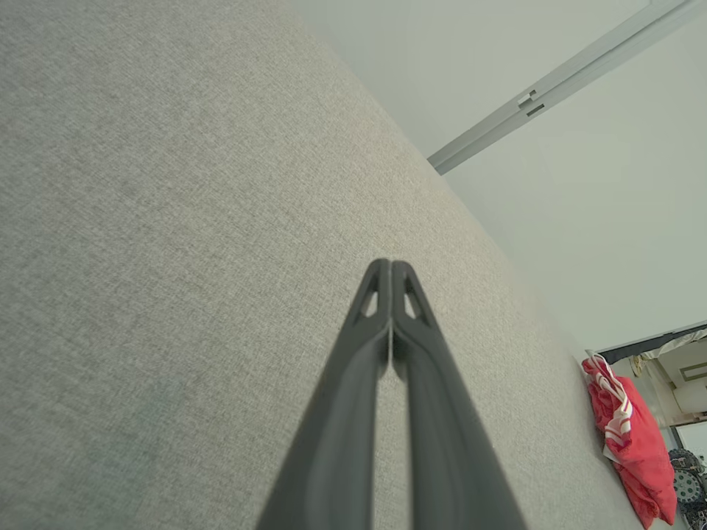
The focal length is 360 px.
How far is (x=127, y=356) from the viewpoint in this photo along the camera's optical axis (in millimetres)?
144

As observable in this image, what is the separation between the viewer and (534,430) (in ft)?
1.100

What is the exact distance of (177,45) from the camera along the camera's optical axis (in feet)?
0.717

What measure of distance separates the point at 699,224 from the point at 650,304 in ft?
0.977

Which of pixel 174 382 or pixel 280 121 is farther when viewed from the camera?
pixel 280 121

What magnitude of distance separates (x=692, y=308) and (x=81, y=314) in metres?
1.429

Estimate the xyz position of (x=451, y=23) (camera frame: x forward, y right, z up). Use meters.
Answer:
(0.571, 0.162, 0.404)

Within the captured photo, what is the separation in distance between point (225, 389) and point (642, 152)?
2.974ft

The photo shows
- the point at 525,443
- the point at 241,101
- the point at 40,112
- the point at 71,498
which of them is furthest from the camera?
the point at 525,443

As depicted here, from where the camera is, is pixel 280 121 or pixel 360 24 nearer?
pixel 280 121

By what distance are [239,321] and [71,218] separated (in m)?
0.080

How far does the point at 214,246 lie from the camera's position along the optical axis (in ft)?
0.601

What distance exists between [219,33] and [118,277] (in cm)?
19.8

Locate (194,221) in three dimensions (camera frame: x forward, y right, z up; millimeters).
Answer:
(180, -79, 22)

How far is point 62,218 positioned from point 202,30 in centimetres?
17.1

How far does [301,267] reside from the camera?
21.6 cm

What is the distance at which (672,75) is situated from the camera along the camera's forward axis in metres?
0.594

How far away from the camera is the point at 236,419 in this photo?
0.535 ft

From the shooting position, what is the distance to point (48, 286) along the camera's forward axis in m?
0.134

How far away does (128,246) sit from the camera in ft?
0.514

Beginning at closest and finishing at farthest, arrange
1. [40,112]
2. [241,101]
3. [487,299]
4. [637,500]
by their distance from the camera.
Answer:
[40,112] < [241,101] < [487,299] < [637,500]

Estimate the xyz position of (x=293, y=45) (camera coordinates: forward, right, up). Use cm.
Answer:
(31.7, -5.4, 19.8)
